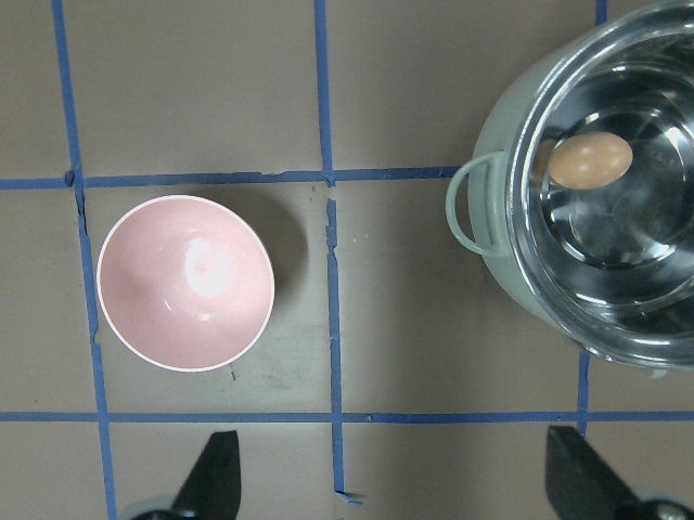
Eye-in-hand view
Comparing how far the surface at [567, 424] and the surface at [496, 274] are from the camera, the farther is the surface at [567, 424].
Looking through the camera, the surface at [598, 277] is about 0.422 m away.
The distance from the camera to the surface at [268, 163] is 0.464 m.
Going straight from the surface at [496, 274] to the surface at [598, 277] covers 0.086 m.
